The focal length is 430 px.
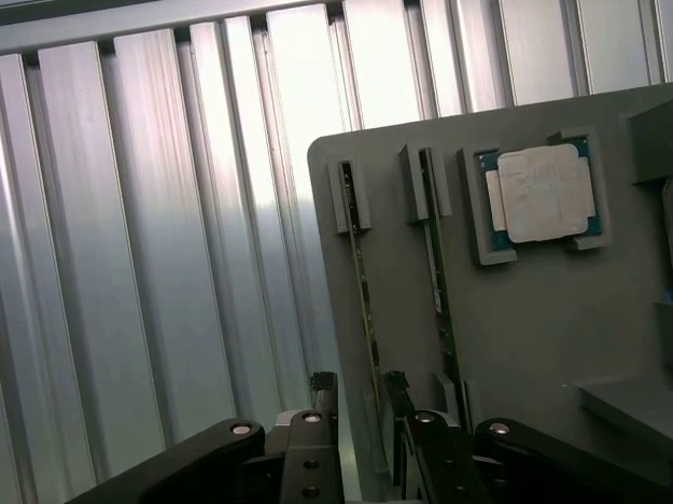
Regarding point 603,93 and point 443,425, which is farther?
point 603,93

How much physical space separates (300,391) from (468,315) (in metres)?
0.09

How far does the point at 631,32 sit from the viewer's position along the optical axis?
0.22 metres

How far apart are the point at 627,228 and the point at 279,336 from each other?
183 millimetres

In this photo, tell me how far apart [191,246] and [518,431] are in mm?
173

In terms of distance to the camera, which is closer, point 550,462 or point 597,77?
point 550,462

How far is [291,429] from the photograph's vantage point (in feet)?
0.34

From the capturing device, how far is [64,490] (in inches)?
8.59

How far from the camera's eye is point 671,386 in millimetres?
209

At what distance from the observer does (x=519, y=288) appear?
0.21m

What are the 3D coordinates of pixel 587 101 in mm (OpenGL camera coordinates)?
(125, 75, -210)

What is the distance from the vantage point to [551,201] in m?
0.20

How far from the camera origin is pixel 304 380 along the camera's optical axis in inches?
8.54

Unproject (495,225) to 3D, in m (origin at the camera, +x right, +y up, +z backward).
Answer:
(0.074, 0.012, -0.198)

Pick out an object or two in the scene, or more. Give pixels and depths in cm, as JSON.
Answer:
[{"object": "CPU chip", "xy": [544, 194], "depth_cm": 19.6}, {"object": "ram", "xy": [363, 273], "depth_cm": 20.5}]

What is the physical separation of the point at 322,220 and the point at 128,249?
10.2cm

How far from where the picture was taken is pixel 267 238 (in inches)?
8.58

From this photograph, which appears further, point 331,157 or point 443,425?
point 331,157
